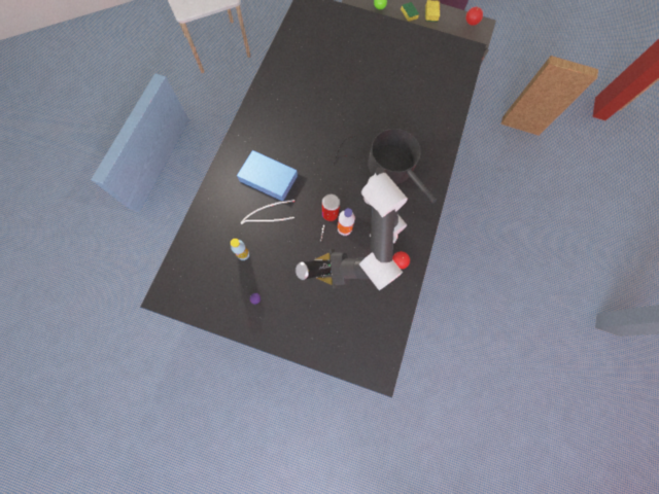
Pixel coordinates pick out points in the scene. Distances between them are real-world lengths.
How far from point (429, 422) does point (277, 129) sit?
1819mm

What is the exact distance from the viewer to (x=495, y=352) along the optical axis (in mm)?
2202

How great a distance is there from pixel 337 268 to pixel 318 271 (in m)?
0.078

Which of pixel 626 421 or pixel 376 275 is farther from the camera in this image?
pixel 626 421

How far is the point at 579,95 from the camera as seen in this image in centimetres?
225.0

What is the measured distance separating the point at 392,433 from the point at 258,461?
77.2 centimetres

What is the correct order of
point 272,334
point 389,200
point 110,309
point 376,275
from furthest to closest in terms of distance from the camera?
point 110,309 > point 272,334 > point 376,275 > point 389,200

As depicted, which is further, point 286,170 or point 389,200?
point 286,170

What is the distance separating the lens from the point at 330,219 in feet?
4.712

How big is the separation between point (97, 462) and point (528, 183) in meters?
3.224

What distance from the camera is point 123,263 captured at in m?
2.285

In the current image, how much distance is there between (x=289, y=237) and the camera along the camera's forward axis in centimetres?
142.8

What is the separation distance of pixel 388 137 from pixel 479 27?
91.6cm

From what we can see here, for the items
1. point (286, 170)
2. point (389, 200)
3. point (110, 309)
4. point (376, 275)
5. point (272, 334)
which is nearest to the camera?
point (389, 200)

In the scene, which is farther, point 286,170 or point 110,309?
point 110,309

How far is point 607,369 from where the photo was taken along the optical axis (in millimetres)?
2194

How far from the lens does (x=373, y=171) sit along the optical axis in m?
1.487

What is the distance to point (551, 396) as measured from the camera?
213.8cm

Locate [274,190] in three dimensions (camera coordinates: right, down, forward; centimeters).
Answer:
(-22.2, -22.6, 143.0)

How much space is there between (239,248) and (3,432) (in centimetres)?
195.2

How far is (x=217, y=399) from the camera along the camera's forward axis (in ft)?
6.799

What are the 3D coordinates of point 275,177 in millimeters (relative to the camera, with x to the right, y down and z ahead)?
(-220, -283, 1448)

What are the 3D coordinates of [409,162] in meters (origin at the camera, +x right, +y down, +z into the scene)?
(0.346, -0.368, 1.540)
